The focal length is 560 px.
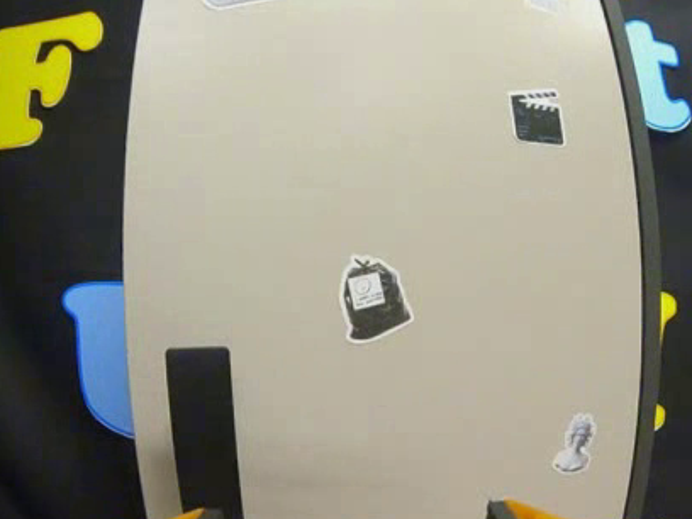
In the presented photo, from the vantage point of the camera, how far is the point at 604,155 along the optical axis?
367 mm

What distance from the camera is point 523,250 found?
338 mm

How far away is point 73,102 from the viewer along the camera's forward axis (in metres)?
0.895

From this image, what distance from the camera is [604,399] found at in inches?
13.87

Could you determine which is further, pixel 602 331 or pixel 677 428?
pixel 677 428

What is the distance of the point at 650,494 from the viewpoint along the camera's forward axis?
0.886m

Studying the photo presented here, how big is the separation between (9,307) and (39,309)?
66mm

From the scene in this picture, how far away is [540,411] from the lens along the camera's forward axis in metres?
0.335

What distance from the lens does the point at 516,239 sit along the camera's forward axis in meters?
0.337

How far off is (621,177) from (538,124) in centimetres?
8.3

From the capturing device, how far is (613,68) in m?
0.380

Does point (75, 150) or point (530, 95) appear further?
point (75, 150)

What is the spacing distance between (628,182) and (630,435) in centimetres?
21.7

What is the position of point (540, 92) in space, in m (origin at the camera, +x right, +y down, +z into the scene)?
(0.134, -0.134, 0.353)

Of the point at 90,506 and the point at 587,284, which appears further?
the point at 90,506

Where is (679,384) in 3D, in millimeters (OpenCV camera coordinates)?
(632, 266, 894)

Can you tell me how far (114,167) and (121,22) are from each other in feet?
1.111

